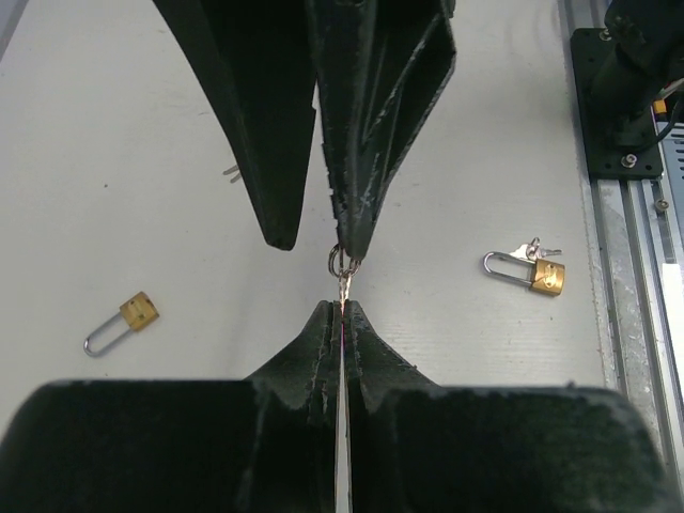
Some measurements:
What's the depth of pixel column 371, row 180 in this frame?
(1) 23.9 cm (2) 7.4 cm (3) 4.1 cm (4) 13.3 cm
(4) 13.3 cm
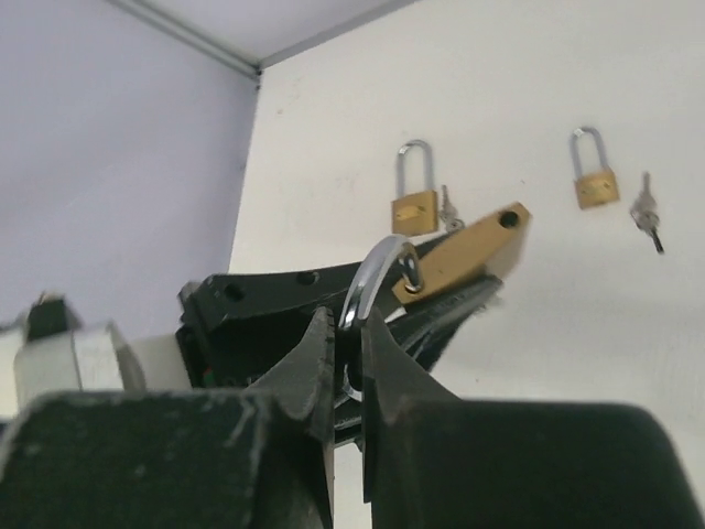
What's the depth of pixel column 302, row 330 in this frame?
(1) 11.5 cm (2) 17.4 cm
(2) 17.4 cm
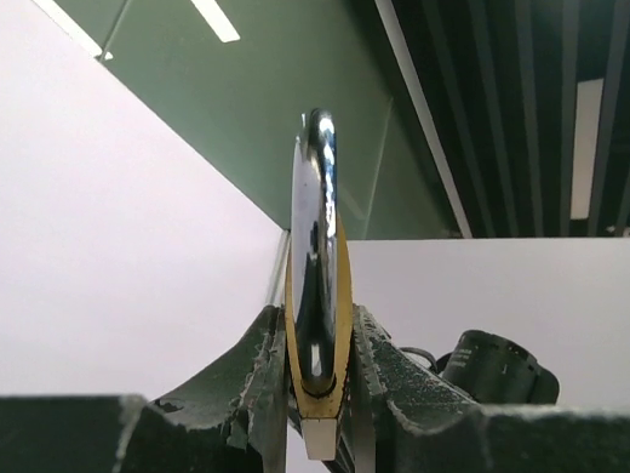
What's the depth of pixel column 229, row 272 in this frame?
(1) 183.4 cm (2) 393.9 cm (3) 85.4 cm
(3) 85.4 cm
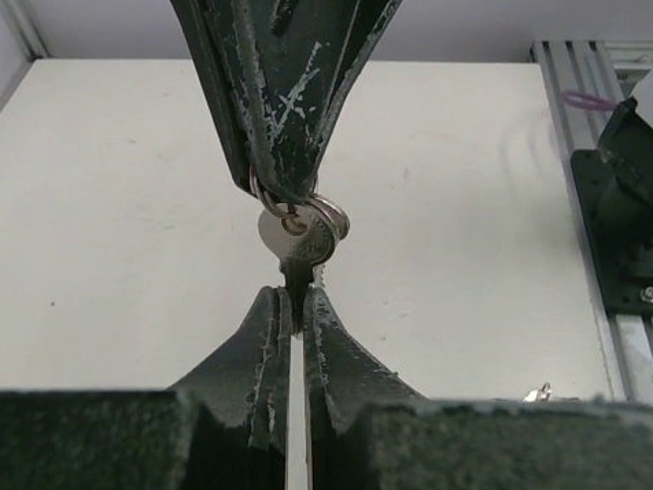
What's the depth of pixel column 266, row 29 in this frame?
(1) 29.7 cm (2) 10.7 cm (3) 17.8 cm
(2) 10.7 cm
